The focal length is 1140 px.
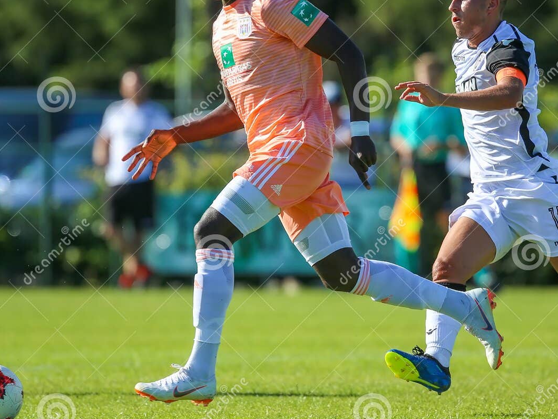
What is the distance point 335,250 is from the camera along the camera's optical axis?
6.06 m

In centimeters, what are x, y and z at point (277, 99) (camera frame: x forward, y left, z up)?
(606, 1, 59)

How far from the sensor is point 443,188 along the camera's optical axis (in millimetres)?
13200

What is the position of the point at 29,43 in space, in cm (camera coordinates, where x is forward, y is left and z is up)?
(3710, 815, 541)

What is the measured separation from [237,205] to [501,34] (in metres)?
1.76

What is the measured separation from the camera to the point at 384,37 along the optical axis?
3380cm

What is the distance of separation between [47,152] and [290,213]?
11.0m

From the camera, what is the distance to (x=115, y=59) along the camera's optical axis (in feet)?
119

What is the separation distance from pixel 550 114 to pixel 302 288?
4.36 m

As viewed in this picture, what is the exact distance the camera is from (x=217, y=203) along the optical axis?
593 centimetres

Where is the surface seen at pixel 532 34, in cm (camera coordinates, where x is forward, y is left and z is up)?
(3102, -697, 481)

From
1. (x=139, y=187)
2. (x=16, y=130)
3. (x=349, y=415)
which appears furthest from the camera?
(x=16, y=130)

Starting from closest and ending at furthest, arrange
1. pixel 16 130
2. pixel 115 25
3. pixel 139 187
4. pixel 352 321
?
pixel 352 321
pixel 139 187
pixel 16 130
pixel 115 25

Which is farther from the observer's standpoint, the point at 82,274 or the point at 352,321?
the point at 82,274

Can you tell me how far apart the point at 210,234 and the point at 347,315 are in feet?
20.7

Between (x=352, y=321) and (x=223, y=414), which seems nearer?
(x=223, y=414)

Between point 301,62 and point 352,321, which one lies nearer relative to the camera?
point 301,62

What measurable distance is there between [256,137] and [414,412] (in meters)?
1.69

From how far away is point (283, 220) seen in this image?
624cm

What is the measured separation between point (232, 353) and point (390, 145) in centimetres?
695

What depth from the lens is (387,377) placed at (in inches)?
295

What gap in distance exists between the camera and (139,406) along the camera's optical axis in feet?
20.7

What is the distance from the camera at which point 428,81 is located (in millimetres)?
12554
